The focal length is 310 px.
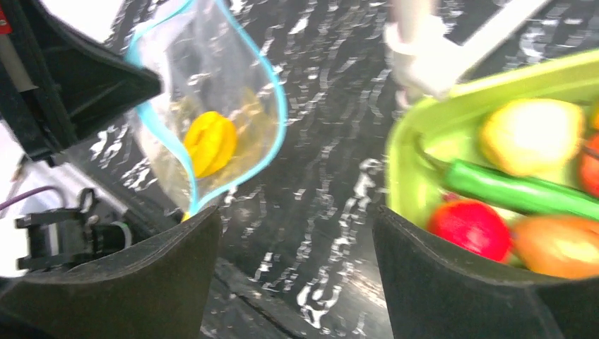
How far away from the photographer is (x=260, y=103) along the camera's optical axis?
0.445 metres

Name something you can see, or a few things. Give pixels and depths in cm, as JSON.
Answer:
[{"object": "red fruit", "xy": [470, 227], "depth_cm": 27.2}, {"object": "green vegetable", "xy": [523, 191], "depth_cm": 29.4}, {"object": "bag", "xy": [212, 85], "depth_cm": 47.3}, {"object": "lime-green tray", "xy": [399, 170], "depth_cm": 30.1}]

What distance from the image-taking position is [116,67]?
0.648 feet

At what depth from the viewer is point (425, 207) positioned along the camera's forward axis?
344 millimetres

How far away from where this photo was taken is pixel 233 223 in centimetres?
43.2

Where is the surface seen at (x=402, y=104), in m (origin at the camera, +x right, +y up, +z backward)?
(0.111, 0.073, -0.329)

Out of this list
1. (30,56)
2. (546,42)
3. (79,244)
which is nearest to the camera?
(30,56)

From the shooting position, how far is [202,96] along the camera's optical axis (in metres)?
0.477

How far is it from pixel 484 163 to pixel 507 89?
8.5 centimetres

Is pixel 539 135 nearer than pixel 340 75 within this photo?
Yes

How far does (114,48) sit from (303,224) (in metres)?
0.502

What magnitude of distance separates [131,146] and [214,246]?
46.7 cm

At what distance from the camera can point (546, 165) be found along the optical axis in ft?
0.889

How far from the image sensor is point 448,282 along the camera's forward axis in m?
0.075

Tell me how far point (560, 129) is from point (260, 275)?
14.12 inches

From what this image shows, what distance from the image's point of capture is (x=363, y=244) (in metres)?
0.368

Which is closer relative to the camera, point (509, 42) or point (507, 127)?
point (507, 127)

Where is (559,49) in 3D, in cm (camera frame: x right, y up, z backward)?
(28.4, 13.4, -33.1)
